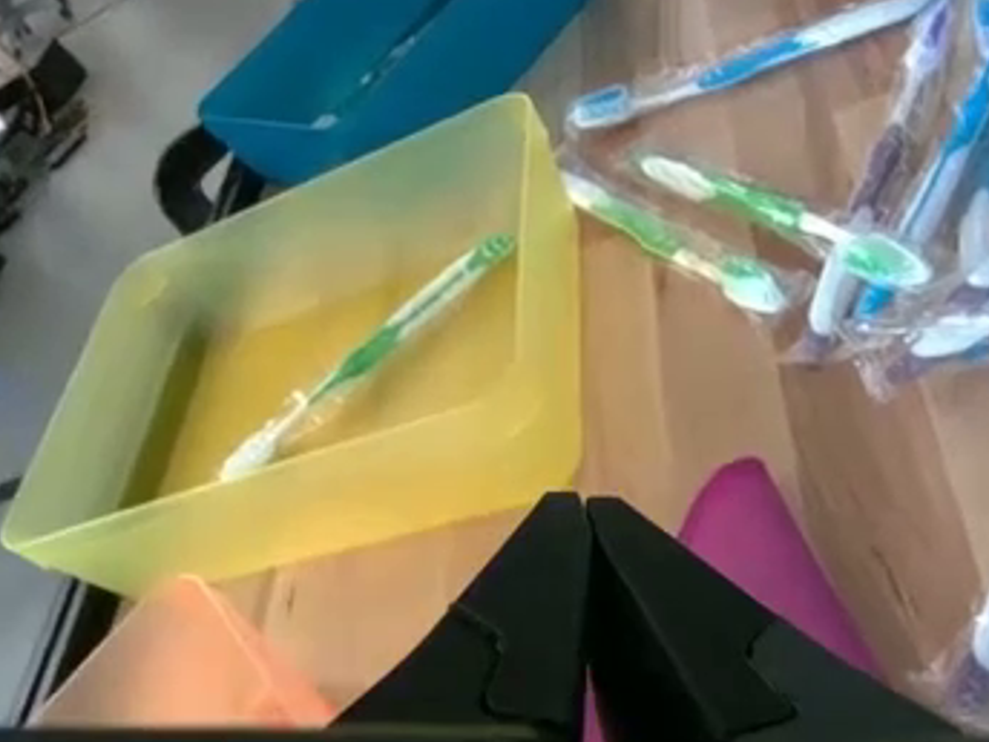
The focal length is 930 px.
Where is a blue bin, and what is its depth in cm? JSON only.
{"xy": [378, 33], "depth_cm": 72.5}
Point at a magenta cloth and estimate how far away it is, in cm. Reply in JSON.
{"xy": [743, 536], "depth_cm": 29.8}
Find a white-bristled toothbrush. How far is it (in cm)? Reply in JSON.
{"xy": [608, 107], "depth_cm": 49.9}
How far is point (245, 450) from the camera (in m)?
0.465
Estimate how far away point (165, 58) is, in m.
4.329
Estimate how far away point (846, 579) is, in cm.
28.3
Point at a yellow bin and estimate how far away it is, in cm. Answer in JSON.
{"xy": [237, 312], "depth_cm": 54.3}
